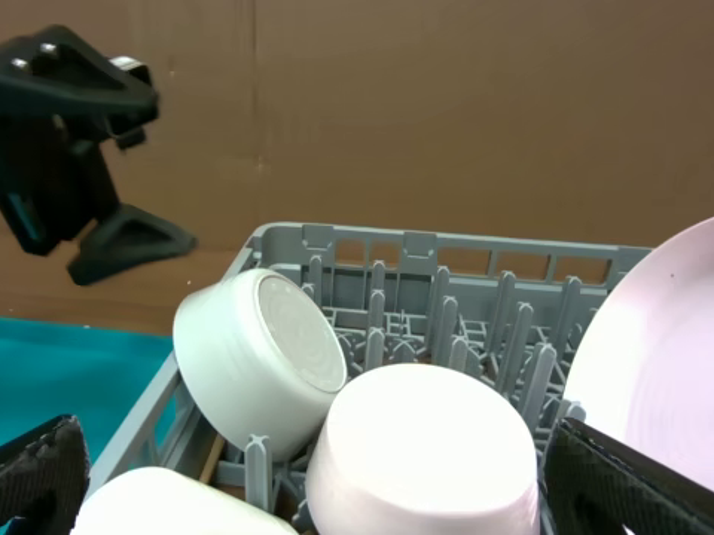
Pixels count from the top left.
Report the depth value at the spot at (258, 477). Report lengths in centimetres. 23
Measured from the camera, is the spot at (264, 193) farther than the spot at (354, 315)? yes
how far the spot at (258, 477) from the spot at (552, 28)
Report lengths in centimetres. 51
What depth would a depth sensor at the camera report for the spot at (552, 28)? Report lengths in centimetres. 51
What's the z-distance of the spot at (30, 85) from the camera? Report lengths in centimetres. 19
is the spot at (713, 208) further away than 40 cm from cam yes
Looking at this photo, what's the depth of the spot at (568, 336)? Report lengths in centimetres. 44
